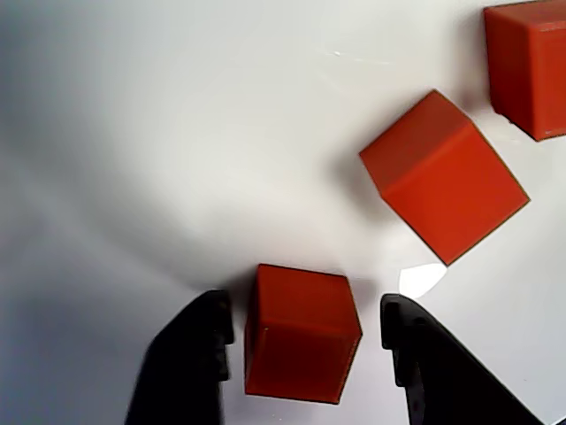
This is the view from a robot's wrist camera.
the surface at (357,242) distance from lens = 113 millimeters
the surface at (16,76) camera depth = 88 millimeters
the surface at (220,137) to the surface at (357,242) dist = 39 millimeters
